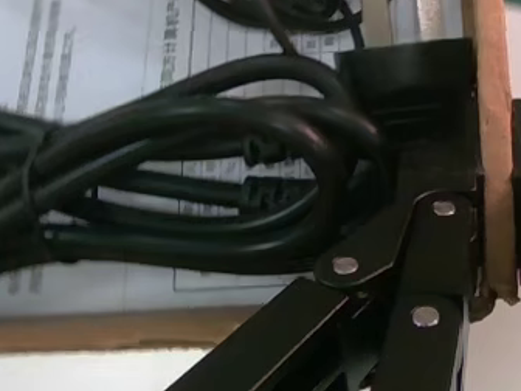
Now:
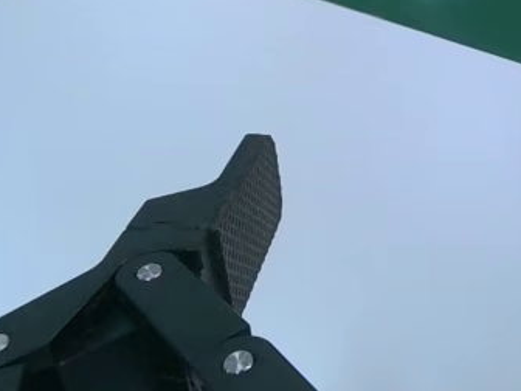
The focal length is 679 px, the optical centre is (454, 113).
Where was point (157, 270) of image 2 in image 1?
on the gripper
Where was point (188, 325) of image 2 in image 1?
on the gripper
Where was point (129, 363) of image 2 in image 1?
on the gripper
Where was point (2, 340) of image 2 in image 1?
on the gripper
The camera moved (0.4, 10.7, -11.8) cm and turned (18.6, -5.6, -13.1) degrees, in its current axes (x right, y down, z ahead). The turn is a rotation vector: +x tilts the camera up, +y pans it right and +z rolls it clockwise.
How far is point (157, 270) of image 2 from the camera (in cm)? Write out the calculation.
In image 1: it moves with the camera, so can't triangulate
Depth by eye ≈ 10.0 cm
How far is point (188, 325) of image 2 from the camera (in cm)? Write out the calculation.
In image 1: it moves with the camera, so can't triangulate
Depth by eye ≈ 8.7 cm
